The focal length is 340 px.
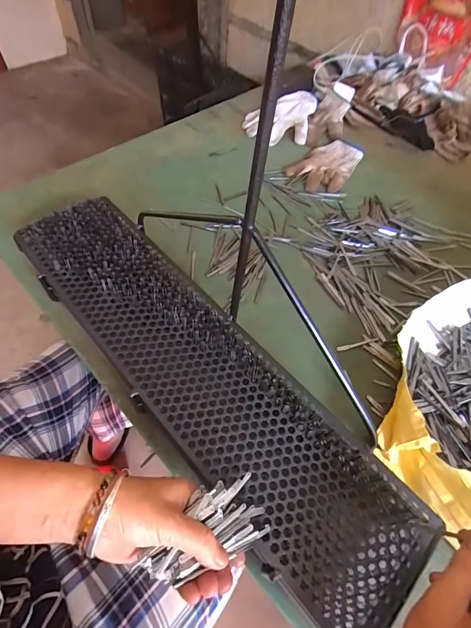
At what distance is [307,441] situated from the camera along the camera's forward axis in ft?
1.16

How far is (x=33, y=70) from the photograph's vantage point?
6.682 feet

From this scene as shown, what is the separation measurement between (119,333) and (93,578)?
0.834ft

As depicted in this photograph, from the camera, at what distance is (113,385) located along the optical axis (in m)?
0.44

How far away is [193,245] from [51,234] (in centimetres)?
21.9

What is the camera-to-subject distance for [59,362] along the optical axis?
1.721 feet

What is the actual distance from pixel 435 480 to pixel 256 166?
376mm

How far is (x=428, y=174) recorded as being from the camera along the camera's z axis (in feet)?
2.35

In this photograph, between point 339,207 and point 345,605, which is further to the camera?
point 339,207

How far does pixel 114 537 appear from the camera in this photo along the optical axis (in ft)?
0.84

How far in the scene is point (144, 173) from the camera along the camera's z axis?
686mm

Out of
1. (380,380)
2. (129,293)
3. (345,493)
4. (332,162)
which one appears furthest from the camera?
(332,162)

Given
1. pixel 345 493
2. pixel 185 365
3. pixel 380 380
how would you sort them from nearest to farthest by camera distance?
1. pixel 345 493
2. pixel 185 365
3. pixel 380 380

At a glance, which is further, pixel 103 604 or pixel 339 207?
pixel 339 207

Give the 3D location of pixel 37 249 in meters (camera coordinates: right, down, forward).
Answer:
(-0.269, -0.087, 0.459)

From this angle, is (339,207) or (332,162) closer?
(339,207)

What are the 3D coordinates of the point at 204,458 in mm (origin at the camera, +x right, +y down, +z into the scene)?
(-31, 144, 338)

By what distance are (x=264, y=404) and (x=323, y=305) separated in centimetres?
22.8

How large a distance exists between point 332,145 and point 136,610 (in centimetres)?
86.3

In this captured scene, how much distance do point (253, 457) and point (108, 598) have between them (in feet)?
0.66

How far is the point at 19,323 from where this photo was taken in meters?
1.16

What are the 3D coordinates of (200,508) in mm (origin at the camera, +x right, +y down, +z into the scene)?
(-29, 162, 282)

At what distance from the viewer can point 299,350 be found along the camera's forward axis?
0.48 m
